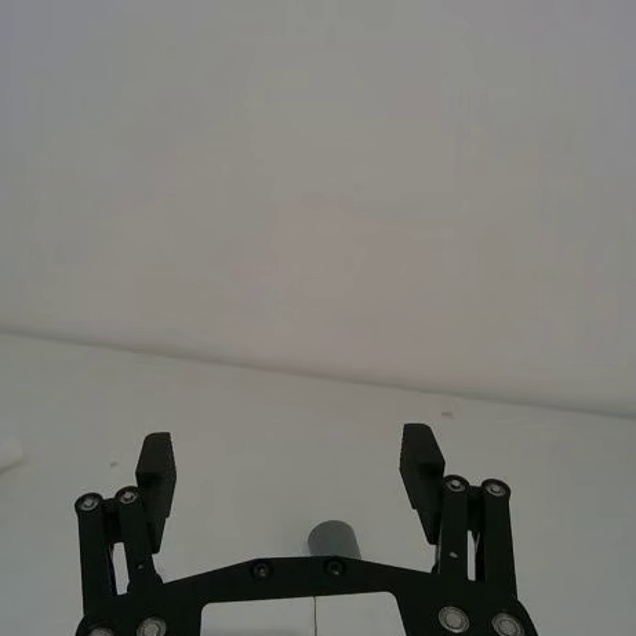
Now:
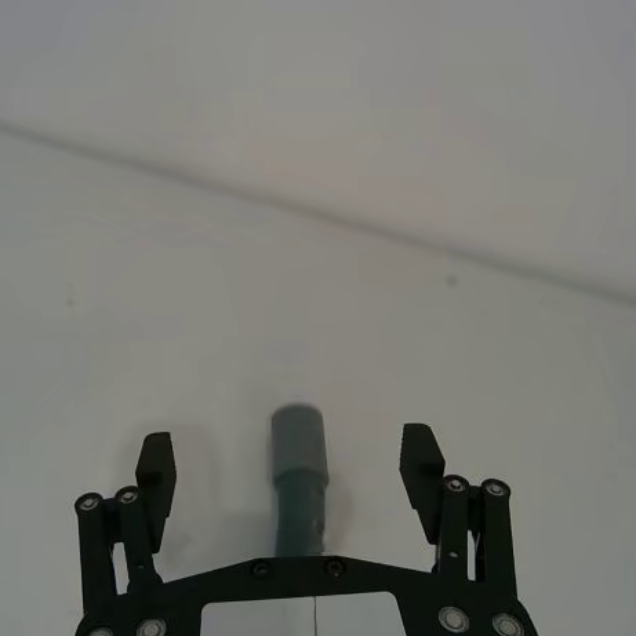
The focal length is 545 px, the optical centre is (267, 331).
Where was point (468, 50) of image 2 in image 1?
[416, 226]
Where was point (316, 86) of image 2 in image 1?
[303, 267]
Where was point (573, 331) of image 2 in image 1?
[564, 437]
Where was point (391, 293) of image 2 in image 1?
[395, 425]
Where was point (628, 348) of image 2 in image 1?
[617, 445]
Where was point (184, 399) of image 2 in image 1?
[227, 534]
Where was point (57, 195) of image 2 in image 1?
[92, 379]
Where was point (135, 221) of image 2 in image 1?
[163, 392]
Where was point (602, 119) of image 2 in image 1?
[532, 262]
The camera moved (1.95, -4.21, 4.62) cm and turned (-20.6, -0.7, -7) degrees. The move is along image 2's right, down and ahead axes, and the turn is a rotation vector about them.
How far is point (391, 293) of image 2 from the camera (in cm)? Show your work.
In image 1: (395, 425)
Lens distortion: small
Without the rotation = (395, 425) rotated by (20.6, 0.7, 7) degrees = (401, 243)
Disparity in y = 243 - 293 = -50 px
Pixels from centre = 243 - 331 = -88 px
Depth = (focal length * move down - pixels from centre * move ahead) / disparity = (545 * (-4.21) - (-88) * 4.62) / (-50) = (-2294.45 - (-406.56)) / (-50) = -1887.89 / (-50) = 37.8 cm
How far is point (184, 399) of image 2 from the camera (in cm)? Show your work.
In image 1: (227, 534)
Lens distortion: small
Without the rotation = (227, 534) rotated by (20.6, 0.7, 7) degrees = (225, 324)
Disparity in y = 324 - 399 = -75 px
Pixels from centre = 324 - 331 = -7 px
Depth = (focal length * move down - pixels from centre * move ahead) / disparity = (545 * (-4.21) - (-7) * 4.62) / (-75) = (-2294.45 - (-32.34)) / (-75) = -2262.11 / (-75) = 30.2 cm
